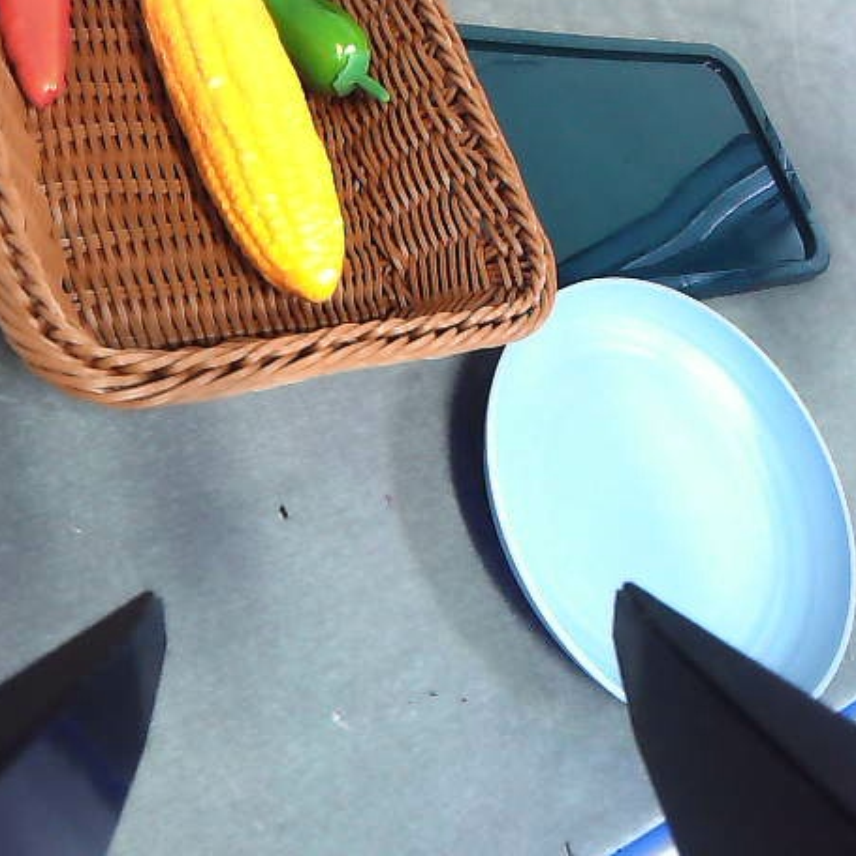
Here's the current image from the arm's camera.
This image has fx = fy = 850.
(1) Would cropping away the left half of this picture keep the part of the brown wicker basket at (125, 296) in view?
Solution: no
(2) Suppose the arm on whichever side of the frame is closer handles the brown wicker basket at (125, 296). Is that the left-side arm?
Solution: yes
